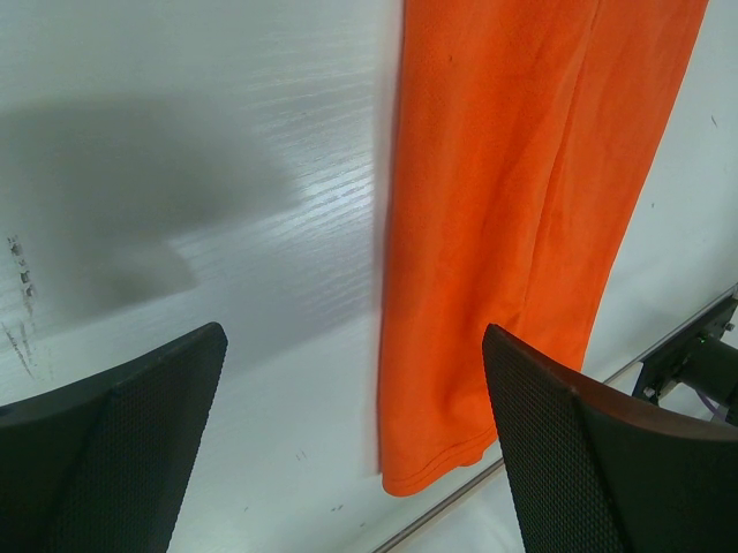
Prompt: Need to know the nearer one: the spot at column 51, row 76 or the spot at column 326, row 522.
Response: The spot at column 51, row 76.

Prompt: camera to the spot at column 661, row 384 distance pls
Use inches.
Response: Approximately 19.5 in.

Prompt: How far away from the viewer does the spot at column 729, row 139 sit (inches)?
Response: Approximately 13.9 in.

